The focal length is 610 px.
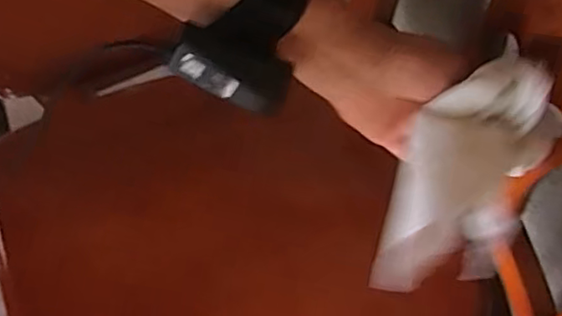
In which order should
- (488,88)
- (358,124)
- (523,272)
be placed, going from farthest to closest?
(523,272) > (358,124) > (488,88)

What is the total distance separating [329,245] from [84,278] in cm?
22.4

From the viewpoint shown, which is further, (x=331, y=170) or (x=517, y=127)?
(x=331, y=170)

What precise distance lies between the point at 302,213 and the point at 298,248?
33mm

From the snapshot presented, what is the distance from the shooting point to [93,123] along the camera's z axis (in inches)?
24.52

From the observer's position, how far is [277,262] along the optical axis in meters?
0.565

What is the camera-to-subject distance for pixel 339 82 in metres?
0.398

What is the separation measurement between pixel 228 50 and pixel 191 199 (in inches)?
10.32

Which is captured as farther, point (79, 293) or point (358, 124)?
point (79, 293)

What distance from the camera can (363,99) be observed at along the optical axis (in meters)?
0.404

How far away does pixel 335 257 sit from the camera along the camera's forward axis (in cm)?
56.4

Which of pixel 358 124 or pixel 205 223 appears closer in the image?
pixel 358 124

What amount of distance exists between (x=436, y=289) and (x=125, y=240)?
0.940 feet

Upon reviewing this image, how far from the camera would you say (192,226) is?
57.4 cm

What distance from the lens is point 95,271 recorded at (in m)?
0.550

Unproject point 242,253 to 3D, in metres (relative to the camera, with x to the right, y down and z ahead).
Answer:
(-0.036, 0.089, 0.567)

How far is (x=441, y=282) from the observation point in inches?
21.46

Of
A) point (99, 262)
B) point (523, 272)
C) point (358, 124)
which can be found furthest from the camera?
point (99, 262)

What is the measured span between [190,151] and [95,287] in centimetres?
15.2

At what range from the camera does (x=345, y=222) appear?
57.2 cm

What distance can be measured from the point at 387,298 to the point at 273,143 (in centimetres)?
17.8

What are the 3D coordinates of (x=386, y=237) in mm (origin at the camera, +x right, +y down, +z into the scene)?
(66, 50, 378)

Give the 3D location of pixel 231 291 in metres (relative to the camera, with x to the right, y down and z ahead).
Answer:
(-0.045, 0.121, 0.553)
